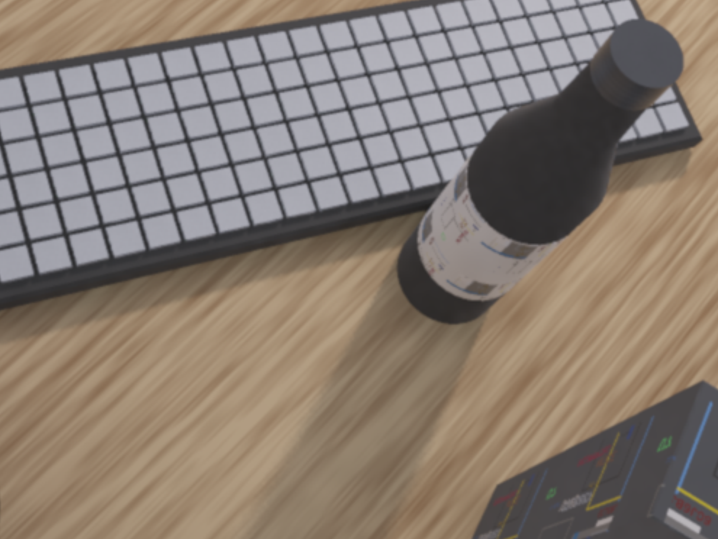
Query: Who's farther from the camera here, the bottle near (534, 178) or the keyboard near (261, 131)?
Result: The keyboard
Query: what depth is the surface at (652, 152) at
I need it in mm. No need to be exact.
Result: 679 mm
Query: Which is closest to the camera between the surface at (3, 533) and the surface at (456, 144)?
Result: The surface at (3, 533)
Query: Need depth of the surface at (229, 206) from the camera. I need it in mm. No need to be exact.
Result: 588 mm
